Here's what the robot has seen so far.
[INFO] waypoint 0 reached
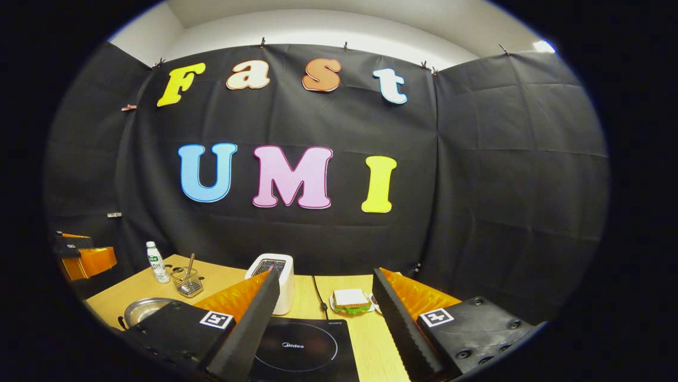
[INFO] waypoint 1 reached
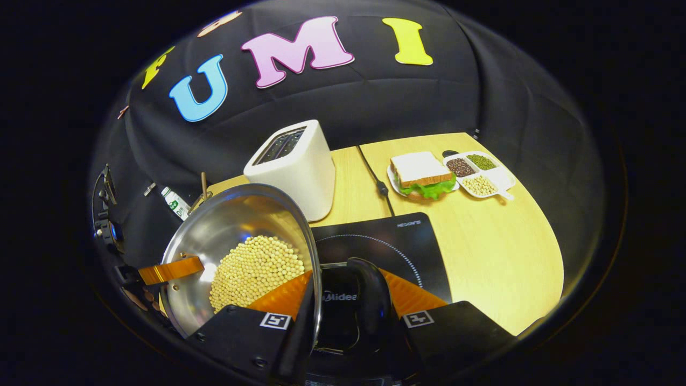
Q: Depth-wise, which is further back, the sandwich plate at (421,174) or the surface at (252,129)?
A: The surface at (252,129)
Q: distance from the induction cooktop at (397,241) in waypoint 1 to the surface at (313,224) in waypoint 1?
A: 0.193m
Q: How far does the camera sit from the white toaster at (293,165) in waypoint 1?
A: 0.259m
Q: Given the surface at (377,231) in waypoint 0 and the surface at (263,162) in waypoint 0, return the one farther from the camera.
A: The surface at (377,231) in waypoint 0
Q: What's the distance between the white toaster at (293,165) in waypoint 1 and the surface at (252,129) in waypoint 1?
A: 0.509m
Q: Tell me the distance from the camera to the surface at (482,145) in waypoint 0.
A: 0.725m
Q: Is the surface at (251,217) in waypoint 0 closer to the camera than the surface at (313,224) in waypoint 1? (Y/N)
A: N
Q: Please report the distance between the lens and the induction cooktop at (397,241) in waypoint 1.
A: 0.214m
